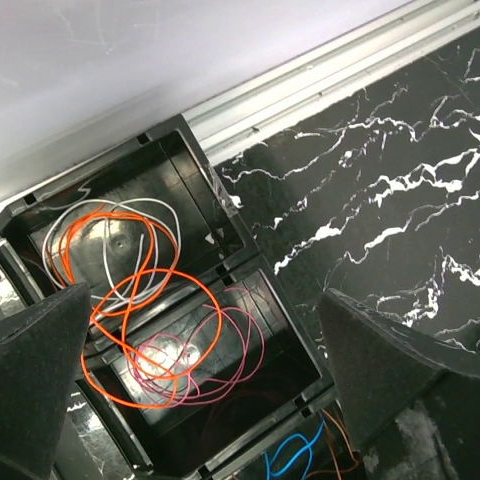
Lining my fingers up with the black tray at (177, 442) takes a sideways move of 2.7 centimetres left.
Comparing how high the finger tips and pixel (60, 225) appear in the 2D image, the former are lower.
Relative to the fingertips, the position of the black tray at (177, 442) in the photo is lower.
